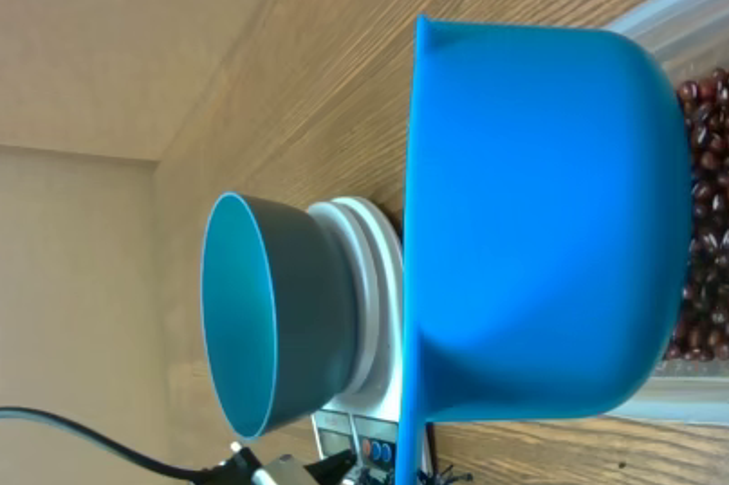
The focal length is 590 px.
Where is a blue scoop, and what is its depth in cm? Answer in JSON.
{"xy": [545, 211], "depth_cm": 9.2}
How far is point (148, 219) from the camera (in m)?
1.112
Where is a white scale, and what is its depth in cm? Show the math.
Location: (358, 419)
Edges: (355, 199), (360, 458)
Apparent size = √((360 − 355)² + (458 − 199)²) = 259 px
Real size ≈ 19.0 cm
Distance = focal length × real size / apparent size = 590 × 19.0 / 259 = 43.3 cm
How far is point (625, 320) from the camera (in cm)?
9.4
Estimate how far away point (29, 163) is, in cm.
99.4
